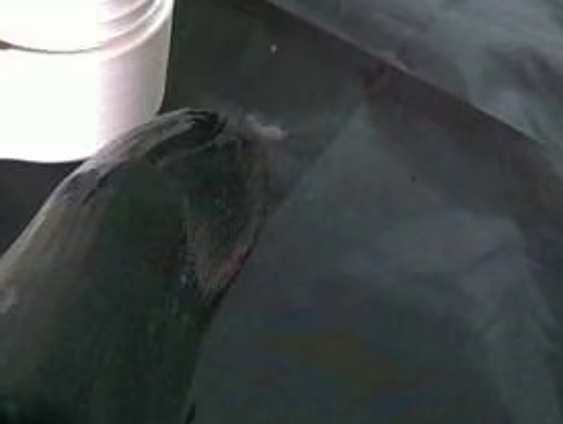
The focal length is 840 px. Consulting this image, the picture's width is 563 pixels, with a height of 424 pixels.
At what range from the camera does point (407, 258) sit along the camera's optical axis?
0.741 ft

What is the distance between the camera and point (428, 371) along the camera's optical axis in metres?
0.208

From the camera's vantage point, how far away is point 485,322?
0.720ft

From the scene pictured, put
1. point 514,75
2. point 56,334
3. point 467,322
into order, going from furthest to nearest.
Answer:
point 514,75
point 467,322
point 56,334

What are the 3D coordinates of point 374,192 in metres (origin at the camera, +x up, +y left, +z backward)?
(0.006, -0.027, -0.237)

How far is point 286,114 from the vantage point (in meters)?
0.250

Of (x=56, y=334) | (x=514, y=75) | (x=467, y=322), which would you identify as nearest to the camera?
(x=56, y=334)

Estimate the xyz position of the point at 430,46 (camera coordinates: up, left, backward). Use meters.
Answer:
(0.057, -0.051, -0.280)

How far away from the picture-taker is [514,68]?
0.913 feet

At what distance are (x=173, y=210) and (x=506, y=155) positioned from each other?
0.193 metres

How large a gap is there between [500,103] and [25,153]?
145 mm

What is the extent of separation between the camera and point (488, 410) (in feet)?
0.675

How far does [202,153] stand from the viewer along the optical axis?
0.087m

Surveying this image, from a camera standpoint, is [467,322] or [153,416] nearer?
[153,416]

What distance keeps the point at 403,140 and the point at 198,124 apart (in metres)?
0.167

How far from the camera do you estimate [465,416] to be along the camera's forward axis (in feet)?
0.669

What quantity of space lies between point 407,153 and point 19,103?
0.355 feet

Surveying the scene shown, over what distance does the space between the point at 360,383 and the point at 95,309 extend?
0.144m

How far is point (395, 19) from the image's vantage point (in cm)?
28.5

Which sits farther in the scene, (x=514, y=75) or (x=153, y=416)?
(x=514, y=75)

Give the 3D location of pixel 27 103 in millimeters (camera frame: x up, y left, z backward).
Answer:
(26, 60, -206)

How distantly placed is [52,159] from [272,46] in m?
0.082
